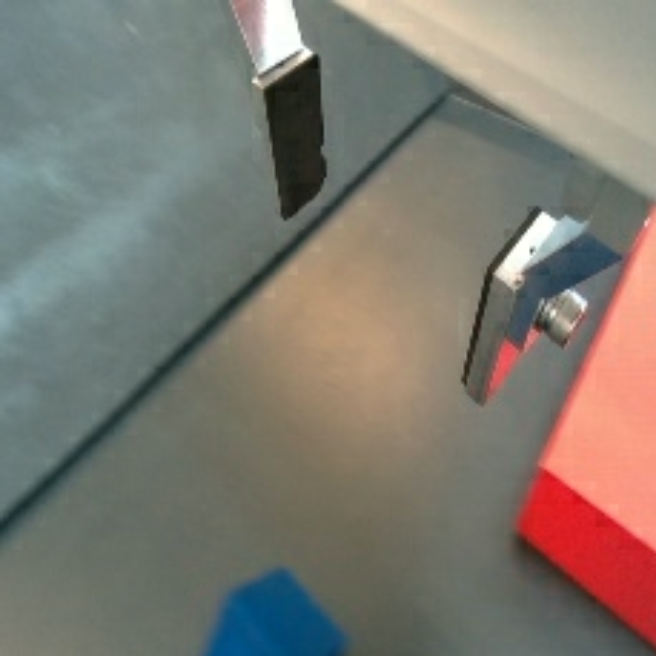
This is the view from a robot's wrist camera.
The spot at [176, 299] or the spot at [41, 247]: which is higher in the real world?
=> spot at [41, 247]
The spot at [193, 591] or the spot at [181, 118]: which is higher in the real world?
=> spot at [181, 118]
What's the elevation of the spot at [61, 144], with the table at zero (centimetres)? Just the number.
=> 8.5
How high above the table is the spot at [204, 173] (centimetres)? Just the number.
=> 4.9
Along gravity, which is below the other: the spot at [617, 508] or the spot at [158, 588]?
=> spot at [158, 588]
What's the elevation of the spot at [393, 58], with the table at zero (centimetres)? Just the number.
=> 3.7
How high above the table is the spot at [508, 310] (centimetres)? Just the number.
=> 14.5
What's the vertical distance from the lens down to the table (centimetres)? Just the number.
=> 22.6
